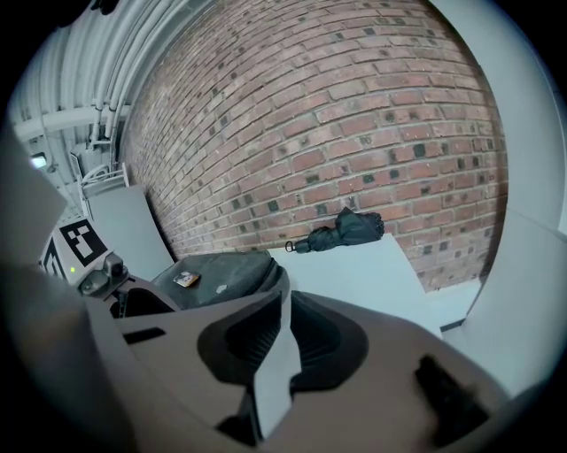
The 3D distance between the point at column 364, row 253 and the point at column 211, row 246 comes to 819 mm.
From where the picture was taken, the point at column 267, row 186 is about 494 mm away.
The distance from the camera to the point at column 364, row 253 is 334 mm.
In this photo, of the point at column 211, row 246 and the point at column 322, row 266, the one closer to the camera is the point at column 322, row 266.
The estimated depth of the point at column 287, row 165 from the camera is 438 mm.
